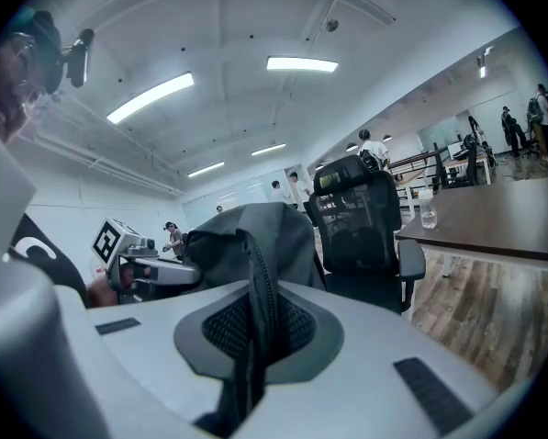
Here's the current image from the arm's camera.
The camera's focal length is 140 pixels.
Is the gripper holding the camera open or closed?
The gripper's jaws can't be made out clearly enough in this photo to say whether it is open or closed.
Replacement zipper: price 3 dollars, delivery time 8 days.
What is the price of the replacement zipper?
The replacement zipper costs 3 dollars.
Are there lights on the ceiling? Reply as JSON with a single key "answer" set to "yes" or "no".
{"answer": "yes"}
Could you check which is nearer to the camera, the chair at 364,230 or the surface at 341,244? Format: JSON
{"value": "chair at 364,230"}
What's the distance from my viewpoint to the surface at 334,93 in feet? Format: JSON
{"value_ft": 8.8}
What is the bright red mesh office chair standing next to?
The mesh office chair is black, not red, and it stands next to a brown table.
